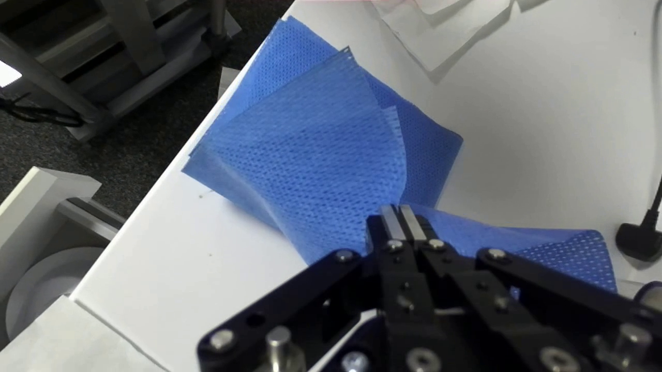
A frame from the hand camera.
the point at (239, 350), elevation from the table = 0.263m.
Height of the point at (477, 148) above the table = 0.000m.
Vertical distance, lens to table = 0.348m.
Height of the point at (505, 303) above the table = 0.275m.
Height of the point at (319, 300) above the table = 0.250m.
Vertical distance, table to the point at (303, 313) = 0.253m.
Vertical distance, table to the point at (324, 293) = 0.248m.
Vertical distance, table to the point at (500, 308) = 0.275m.
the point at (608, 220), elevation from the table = 0.000m.
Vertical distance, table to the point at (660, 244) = 0.033m.
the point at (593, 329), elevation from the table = 0.277m.
